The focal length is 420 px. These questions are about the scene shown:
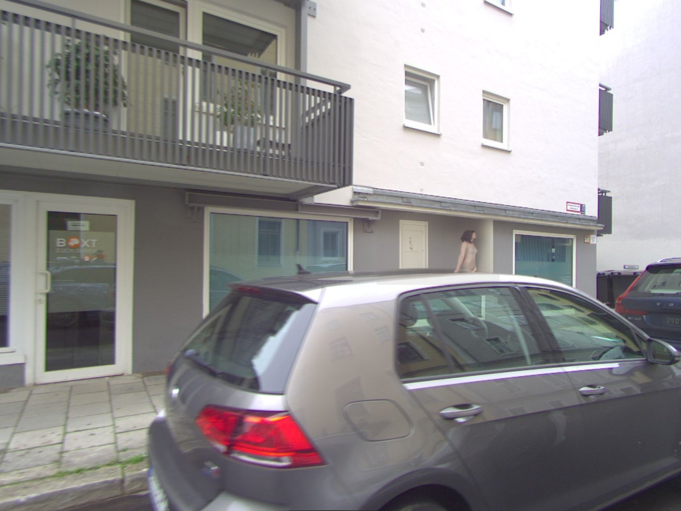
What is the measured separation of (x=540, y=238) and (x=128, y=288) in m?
8.72

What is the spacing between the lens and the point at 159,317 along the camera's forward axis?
5211mm

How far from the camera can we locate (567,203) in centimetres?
1005

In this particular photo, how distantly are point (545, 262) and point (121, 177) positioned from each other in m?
8.85

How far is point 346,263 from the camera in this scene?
6.71 m

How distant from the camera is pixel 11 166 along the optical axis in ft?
14.1

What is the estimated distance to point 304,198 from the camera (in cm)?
626

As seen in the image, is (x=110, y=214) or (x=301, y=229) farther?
(x=301, y=229)

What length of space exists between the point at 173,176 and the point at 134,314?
172cm

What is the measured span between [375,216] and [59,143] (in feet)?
14.6

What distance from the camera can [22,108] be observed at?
329 centimetres

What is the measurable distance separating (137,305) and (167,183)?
4.85 feet

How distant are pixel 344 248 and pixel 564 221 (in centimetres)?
585

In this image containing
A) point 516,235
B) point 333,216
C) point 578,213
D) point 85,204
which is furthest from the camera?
point 578,213

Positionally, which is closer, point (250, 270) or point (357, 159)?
point (250, 270)

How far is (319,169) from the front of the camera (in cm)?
477

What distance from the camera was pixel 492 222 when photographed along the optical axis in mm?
8582

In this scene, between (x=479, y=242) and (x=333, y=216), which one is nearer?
(x=333, y=216)

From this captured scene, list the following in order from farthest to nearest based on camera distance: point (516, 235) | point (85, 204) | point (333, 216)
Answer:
point (516, 235)
point (333, 216)
point (85, 204)

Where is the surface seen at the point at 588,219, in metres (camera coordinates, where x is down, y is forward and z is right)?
(-0.85, 10.50, 6.14)

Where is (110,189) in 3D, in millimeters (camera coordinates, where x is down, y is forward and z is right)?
(-755, 4956, -2740)

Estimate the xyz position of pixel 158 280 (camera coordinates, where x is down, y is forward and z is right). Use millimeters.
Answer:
(298, 5221, -2288)

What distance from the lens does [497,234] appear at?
870 cm
